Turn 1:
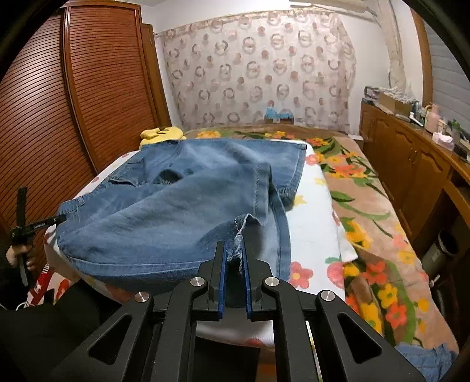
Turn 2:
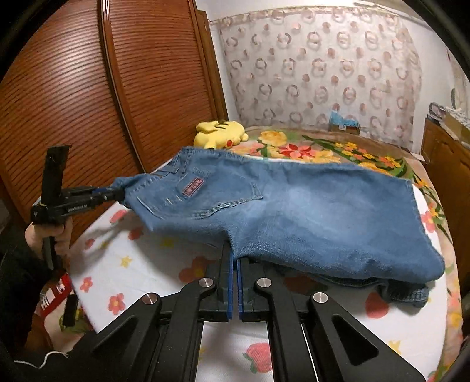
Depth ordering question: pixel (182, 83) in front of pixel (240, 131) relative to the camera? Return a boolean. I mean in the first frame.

False

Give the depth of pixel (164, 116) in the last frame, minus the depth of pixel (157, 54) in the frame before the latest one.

-0.61 metres

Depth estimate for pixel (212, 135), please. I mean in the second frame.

1.05 metres

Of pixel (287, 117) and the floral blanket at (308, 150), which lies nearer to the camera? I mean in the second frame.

The floral blanket at (308, 150)

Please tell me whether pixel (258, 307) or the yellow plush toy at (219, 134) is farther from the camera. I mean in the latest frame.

The yellow plush toy at (219, 134)

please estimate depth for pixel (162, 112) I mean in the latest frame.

0.90 metres

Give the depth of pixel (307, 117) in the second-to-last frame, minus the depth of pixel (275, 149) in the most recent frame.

0.72 metres

